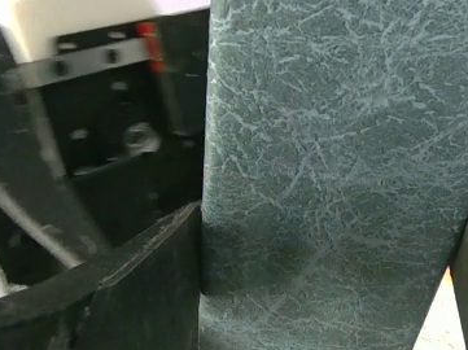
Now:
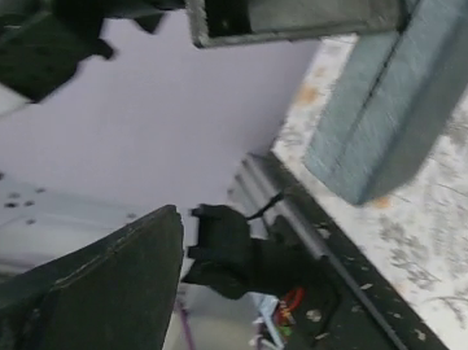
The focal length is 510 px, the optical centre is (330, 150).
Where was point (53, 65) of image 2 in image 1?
moved
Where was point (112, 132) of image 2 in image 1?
hidden
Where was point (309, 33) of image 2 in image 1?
moved
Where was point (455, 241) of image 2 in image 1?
hidden
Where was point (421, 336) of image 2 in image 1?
out of view
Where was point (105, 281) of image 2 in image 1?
on the gripper
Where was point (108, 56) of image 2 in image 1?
moved
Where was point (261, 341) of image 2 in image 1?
out of view
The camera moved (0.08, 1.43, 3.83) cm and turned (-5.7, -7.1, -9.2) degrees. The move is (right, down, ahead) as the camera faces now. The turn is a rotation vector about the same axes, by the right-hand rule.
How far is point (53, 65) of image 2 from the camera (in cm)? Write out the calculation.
Match in image 1: it moved, so can't triangulate
Estimated depth ≈ 29.8 cm
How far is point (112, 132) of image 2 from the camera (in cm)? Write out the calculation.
Match in image 1: hidden, so can't triangulate
Estimated depth ≈ 78.5 cm
